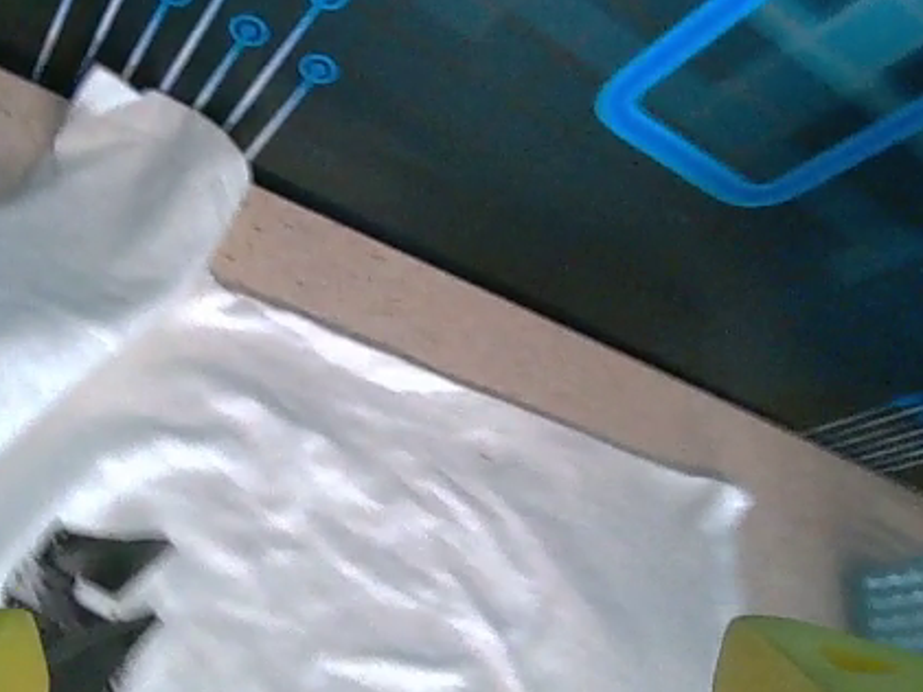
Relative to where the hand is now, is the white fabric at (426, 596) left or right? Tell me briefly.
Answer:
right
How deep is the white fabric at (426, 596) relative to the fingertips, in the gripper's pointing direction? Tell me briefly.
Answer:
25.6 centimeters or so.
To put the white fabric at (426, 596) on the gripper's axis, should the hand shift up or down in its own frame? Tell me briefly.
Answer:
Move down.
